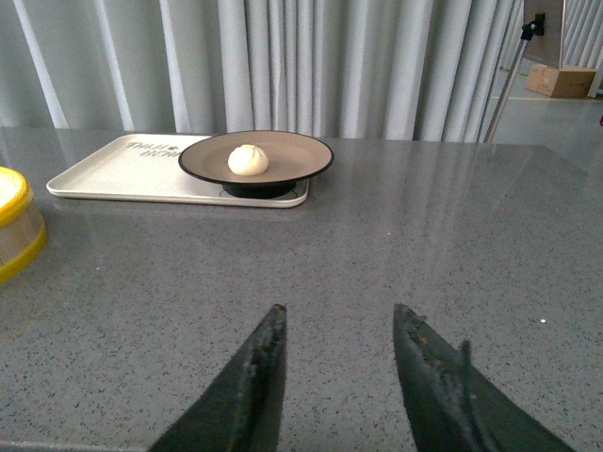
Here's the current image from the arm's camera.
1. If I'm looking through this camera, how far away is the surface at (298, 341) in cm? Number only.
31.2
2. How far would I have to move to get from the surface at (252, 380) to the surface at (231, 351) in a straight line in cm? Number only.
24.7
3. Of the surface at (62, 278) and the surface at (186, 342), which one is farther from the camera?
surface at (62, 278)
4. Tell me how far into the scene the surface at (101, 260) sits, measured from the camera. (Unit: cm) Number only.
40.8
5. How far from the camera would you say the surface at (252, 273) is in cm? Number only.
39.1
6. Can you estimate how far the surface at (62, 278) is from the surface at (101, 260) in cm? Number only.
4.1
